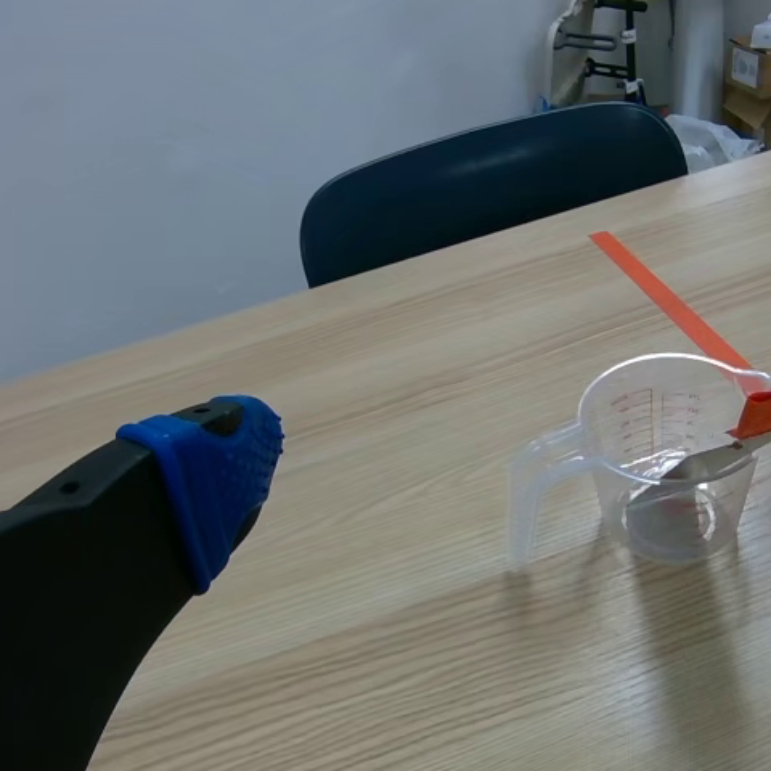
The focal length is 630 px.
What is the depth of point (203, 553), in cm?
9.2
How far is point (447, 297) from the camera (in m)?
0.59
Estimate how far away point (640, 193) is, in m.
0.68
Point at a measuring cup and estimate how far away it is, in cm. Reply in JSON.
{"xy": [659, 408], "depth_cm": 35.8}
